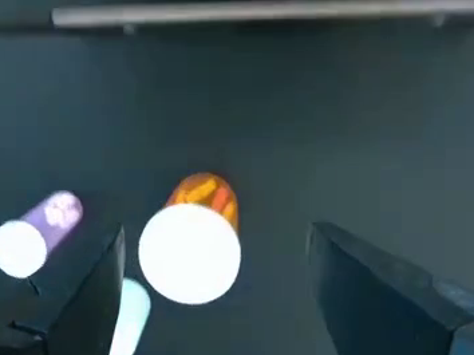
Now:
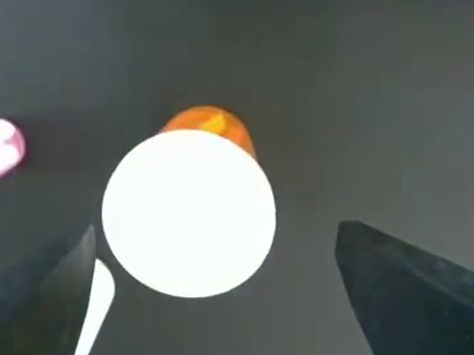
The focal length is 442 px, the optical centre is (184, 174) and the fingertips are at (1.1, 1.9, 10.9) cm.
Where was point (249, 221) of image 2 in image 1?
[222, 256]
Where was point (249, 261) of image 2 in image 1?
[223, 279]
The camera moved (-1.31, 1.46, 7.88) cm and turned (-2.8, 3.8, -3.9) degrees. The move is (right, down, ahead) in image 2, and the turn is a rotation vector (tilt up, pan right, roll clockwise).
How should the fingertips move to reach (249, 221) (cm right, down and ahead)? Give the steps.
In image 1: (222, 256)
Lens distortion: small
Without the rotation = (222, 256) rotated by (2.8, -3.8, 3.9) degrees = (188, 235)
Shift in x = 188 − 249 = -61 px
Pixels from centre = 188 − 184 = 4 px
Depth = (focal length × move right − pixels from centre × move ahead) ÷ shift = (442 × (-1.31) − 4 × 7.88) ÷ (-61) = (-579.02 − 31.52) ÷ (-61) = -610.54 ÷ (-61) = 10.0 cm
Right of the camera = (x − centre x) × depth ÷ focal length = (249 − 184) × 10.0 ÷ 442 = 1.5 cm
Down from the camera = (y − centre y) × depth ÷ focal length = (221 − 174) × 10.0 ÷ 442 = 1.1 cm
Offset = (right, down, depth) − fingertips = (1.5, 1.1, 10.0) − (1.1, 1.9, 10.9) = (0.4, -0.8, -0.9) cm
Between the fingers? maybe
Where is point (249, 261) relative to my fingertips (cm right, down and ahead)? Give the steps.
In image 1: (223, 279)
Lens distortion: small
Without the rotation = (223, 279) rotated by (2.8, -3.8, 3.9) degrees = (187, 258)
Shift in x = 187 − 249 = -62 px
Pixels from centre = 187 − 184 = 3 px
Depth = (focal length × move right − pixels from centre × move ahead) ÷ shift = (442 × (-1.31) − 3 × 7.88) ÷ (-62) = (-579.02 − 23.64) ÷ (-62) = -602.66 ÷ (-62) = 9.7 cm
Right of the camera = (x − centre x) × depth ÷ focal length = (249 − 184) × 9.7 ÷ 442 = 1.4 cm
Down from the camera = (y − centre y) × depth ÷ focal length = (261 − 174) × 9.7 ÷ 442 = 1.9 cm
Offset = (right, down, depth) − fingertips = (1.4, 1.9, 9.7) − (1.1, 1.9, 10.9) = (0.3, 0.0, -1.2) cm
Between the fingers? yes
